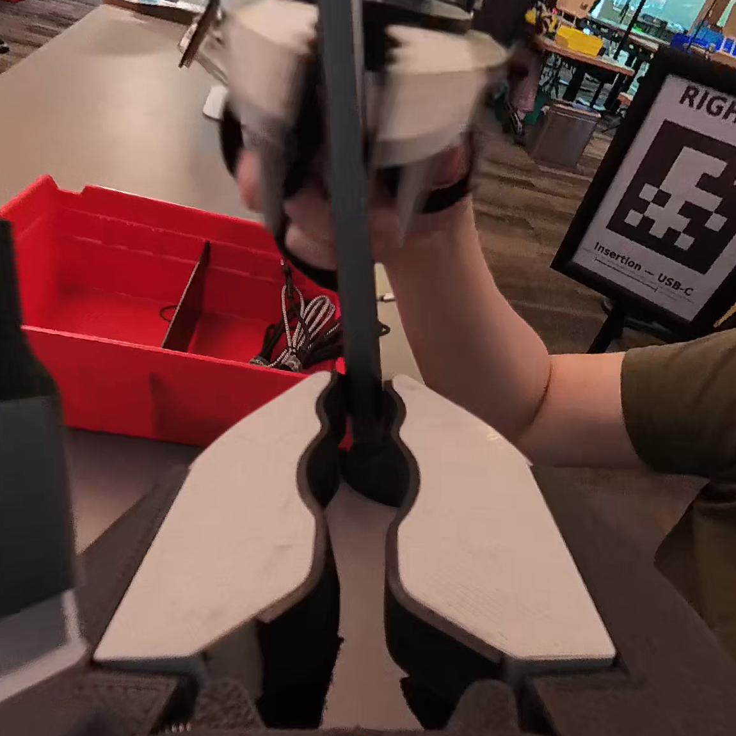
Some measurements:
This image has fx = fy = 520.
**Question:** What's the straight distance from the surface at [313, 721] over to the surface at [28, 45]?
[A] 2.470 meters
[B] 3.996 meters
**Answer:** B

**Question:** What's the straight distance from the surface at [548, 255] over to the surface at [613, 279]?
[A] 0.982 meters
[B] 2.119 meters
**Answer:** B

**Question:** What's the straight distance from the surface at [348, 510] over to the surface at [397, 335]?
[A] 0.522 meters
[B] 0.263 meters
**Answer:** B

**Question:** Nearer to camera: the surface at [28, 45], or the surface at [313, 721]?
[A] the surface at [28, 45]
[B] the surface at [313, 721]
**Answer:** B

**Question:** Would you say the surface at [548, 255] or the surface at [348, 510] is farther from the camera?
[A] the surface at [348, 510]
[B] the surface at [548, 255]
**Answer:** B

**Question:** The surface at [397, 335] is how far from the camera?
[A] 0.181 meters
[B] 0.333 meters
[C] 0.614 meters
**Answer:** C

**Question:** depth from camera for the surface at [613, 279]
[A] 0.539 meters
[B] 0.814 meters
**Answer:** B

